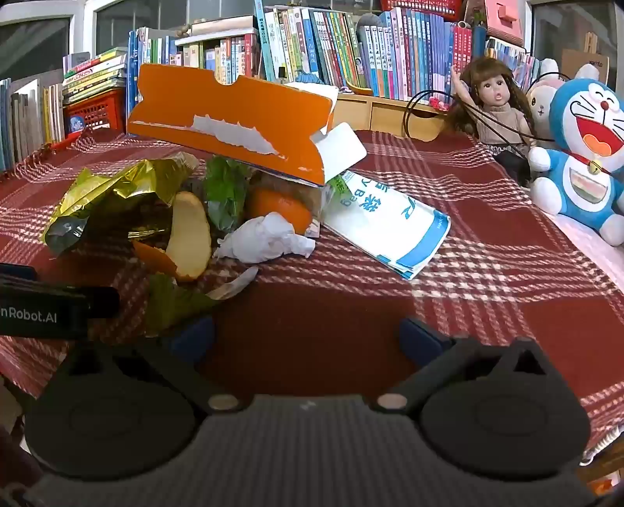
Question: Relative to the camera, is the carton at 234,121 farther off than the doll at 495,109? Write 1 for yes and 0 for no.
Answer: 0

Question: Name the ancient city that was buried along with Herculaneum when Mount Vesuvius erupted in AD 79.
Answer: Pompeii

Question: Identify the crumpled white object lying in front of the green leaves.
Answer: a crumpled tissue

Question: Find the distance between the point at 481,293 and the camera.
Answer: roughly 174 millimetres

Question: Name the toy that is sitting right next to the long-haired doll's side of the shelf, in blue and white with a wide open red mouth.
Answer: a Doraemon plush

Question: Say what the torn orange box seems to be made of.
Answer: cardboard

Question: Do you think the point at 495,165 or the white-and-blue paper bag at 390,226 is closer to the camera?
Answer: the white-and-blue paper bag at 390,226

